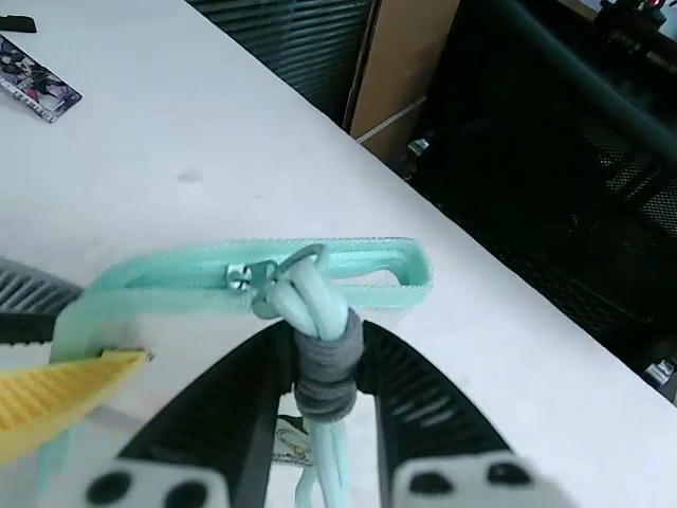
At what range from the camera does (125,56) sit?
0.537 meters

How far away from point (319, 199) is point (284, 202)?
0.040 meters

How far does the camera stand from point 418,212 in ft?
1.747

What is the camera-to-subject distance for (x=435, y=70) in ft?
5.006

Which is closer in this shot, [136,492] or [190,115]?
[136,492]

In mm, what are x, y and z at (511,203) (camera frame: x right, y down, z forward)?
(215, -67, 636)

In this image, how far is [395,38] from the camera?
118.4cm

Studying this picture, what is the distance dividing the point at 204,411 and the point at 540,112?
0.521 metres

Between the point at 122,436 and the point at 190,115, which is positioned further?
the point at 190,115

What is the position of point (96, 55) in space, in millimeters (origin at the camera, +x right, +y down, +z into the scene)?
(-277, -217, 523)

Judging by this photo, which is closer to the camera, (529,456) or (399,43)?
(529,456)

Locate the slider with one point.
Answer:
[241,276]

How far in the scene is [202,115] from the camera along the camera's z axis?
0.518 metres

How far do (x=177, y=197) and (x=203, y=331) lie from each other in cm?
14.1

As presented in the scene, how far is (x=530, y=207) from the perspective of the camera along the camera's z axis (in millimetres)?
618

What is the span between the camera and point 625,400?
46.1cm

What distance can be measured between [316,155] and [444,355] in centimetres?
26.1

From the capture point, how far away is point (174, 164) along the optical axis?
1.519 ft
